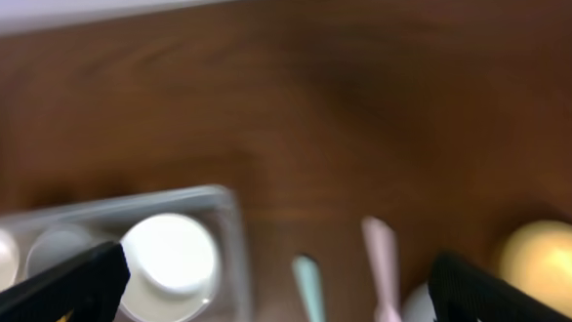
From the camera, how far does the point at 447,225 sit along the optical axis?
1.348 ft

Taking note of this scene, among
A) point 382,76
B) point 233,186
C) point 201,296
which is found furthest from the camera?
point 382,76

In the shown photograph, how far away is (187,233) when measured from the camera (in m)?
0.40

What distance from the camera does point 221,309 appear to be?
39.4 cm

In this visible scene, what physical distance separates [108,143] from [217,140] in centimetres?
15.8

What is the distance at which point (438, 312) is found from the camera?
0.302 feet

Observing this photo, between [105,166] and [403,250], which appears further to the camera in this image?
[105,166]

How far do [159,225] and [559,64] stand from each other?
58.9 cm

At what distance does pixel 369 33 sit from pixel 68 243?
486 millimetres

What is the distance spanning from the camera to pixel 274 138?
0.44 metres

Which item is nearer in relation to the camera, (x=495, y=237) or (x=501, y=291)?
(x=501, y=291)

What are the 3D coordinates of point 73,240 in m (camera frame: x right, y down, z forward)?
(-0.248, 0.093, 0.359)

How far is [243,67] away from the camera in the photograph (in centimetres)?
46.5

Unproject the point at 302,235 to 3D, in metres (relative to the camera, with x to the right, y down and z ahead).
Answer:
(0.020, 0.096, 0.412)

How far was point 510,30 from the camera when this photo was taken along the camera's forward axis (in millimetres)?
469

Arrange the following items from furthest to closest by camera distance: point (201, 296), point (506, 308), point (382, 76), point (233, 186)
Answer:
point (382, 76) → point (233, 186) → point (201, 296) → point (506, 308)

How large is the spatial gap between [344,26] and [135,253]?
0.43m

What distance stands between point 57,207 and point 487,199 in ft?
1.90

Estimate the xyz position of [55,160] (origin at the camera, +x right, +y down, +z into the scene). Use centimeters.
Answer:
(-33.3, -0.1, 44.1)

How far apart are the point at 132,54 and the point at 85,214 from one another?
24.7cm

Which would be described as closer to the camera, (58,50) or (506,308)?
(506,308)

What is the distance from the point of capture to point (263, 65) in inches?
18.31

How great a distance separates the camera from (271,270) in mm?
403
